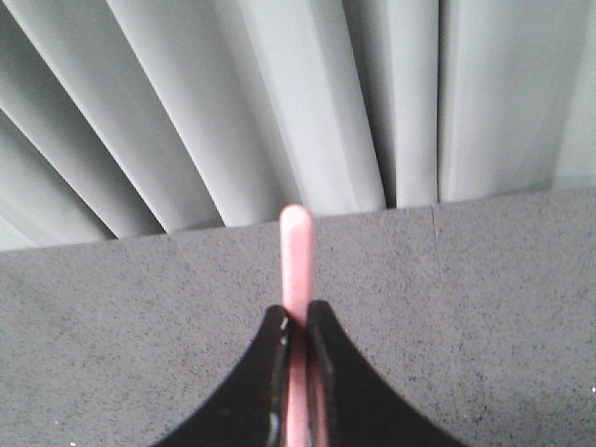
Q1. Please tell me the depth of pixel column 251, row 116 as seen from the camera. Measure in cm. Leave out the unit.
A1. 46.8

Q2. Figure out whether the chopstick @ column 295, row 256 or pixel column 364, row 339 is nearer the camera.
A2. chopstick @ column 295, row 256

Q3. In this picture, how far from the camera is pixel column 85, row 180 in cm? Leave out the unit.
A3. 51.6

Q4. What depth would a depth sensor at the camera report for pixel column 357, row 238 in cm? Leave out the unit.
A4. 46.2

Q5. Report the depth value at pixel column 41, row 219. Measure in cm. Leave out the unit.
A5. 55.8

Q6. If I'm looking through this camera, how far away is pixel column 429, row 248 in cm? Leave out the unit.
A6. 42.9

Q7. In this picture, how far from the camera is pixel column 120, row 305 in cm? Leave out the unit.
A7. 48.9

